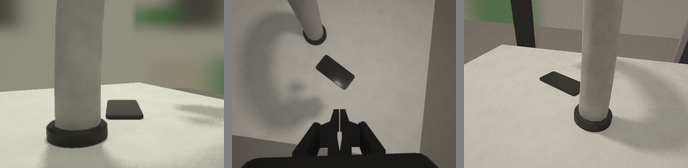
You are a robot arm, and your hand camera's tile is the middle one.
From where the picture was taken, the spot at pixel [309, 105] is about 413 millimetres away.
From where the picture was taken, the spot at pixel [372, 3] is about 470 millimetres away.
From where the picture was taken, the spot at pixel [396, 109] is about 437 millimetres away.
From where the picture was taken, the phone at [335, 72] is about 423 millimetres away.
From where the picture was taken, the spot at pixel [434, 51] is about 1419 millimetres away.
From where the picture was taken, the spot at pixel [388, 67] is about 449 millimetres away.
